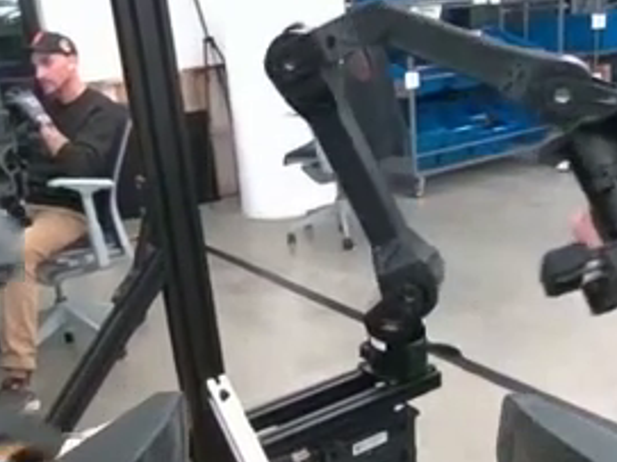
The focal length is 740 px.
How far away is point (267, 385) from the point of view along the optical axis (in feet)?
8.682

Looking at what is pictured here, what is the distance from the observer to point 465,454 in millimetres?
2223

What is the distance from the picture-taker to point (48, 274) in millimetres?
2670

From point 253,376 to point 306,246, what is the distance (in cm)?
158.9

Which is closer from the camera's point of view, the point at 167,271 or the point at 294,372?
the point at 167,271

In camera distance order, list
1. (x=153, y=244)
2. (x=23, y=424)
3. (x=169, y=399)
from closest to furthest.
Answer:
(x=169, y=399) → (x=23, y=424) → (x=153, y=244)

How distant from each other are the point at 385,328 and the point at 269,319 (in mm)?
2452

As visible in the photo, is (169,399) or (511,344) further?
(511,344)

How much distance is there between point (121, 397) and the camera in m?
2.682

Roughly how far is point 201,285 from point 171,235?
0.053m

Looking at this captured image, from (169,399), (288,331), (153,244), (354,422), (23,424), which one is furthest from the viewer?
(288,331)

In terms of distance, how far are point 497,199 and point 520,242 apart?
939 mm

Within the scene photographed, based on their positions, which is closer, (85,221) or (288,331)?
(85,221)

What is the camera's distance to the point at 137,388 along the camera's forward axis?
2.749 m

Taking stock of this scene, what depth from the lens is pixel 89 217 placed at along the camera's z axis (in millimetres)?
2667

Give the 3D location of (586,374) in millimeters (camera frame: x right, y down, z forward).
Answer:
(972, 506, 2576)

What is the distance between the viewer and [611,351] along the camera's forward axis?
8.888 ft

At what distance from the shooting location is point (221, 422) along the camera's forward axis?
2.150ft

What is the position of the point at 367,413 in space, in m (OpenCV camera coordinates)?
(0.063, 0.195, 0.775)

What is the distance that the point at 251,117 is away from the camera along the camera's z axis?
4.427 metres

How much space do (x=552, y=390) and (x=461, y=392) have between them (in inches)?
12.09

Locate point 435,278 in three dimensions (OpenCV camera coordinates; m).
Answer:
(0.131, 0.051, 0.769)

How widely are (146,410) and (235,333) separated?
3.072m
